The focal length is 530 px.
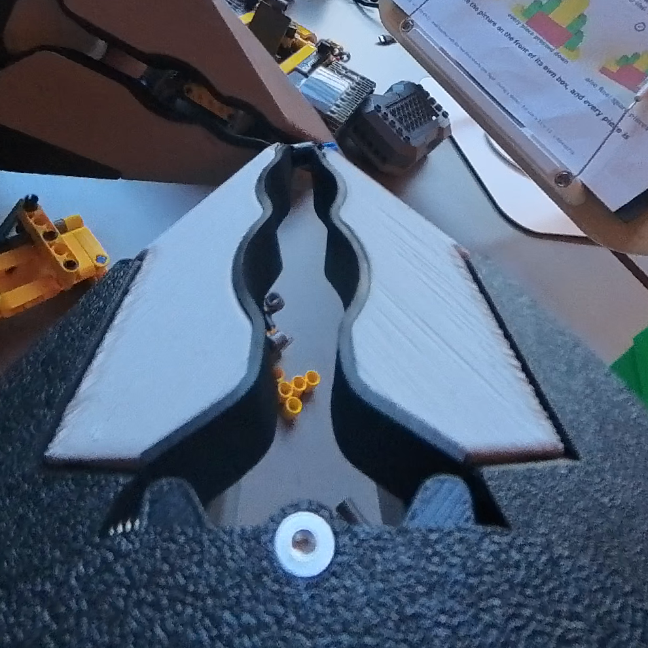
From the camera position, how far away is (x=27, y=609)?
0.053 m

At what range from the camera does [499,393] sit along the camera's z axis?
7.6 centimetres

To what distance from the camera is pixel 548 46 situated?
1.217 feet

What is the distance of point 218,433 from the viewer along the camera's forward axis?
0.072 metres

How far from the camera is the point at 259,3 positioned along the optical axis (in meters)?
0.301

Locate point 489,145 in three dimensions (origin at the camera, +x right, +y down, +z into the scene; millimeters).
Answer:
(164, -182, 500)

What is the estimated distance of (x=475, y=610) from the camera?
0.180ft

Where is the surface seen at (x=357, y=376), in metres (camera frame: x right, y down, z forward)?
(0.004, 0.006, 0.077)

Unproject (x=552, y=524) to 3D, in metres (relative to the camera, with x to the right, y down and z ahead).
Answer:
(0.025, 0.020, 0.064)

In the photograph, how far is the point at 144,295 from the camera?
0.087 m

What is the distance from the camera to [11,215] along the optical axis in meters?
0.241

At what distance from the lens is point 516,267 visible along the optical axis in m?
0.402
